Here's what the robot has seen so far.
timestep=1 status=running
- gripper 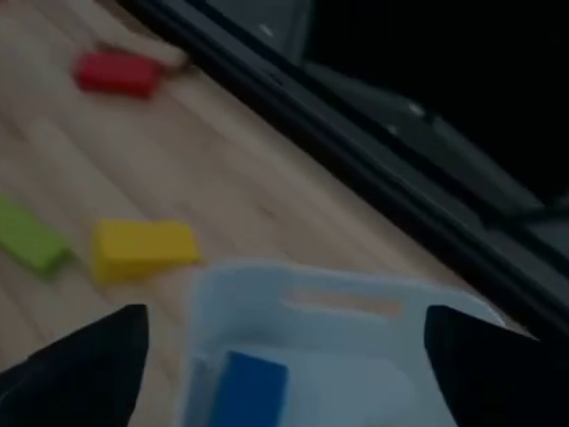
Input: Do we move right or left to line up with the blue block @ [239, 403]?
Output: left
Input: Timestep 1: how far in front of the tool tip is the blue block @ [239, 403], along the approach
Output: approximately 7.2cm
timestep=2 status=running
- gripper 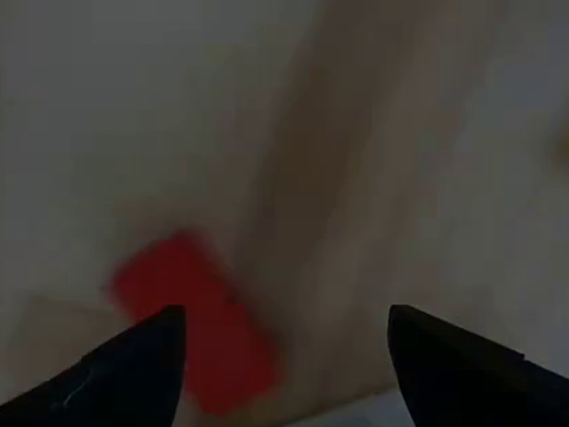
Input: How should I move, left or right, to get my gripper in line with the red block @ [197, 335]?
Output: left
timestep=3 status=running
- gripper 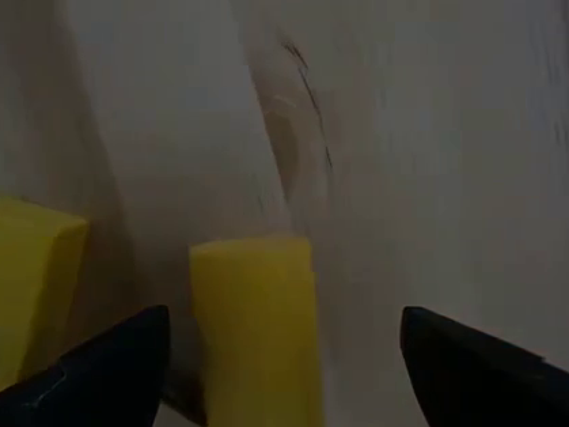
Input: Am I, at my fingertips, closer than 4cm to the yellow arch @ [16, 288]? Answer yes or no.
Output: no
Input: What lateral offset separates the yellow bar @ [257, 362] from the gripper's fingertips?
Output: left: 0.8cm
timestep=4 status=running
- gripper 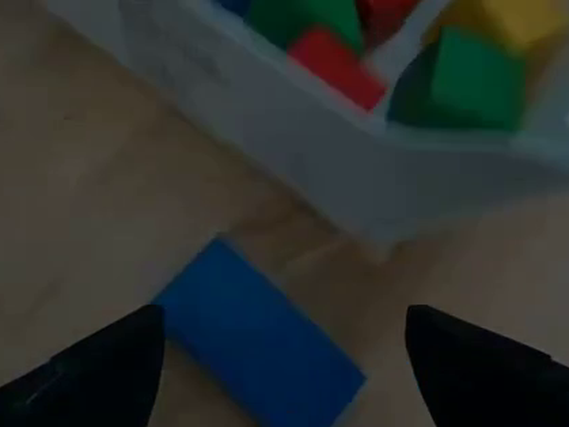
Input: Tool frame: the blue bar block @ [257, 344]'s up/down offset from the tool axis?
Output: down: 1.6cm
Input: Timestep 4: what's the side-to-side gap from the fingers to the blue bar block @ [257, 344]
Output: left: 0.8cm
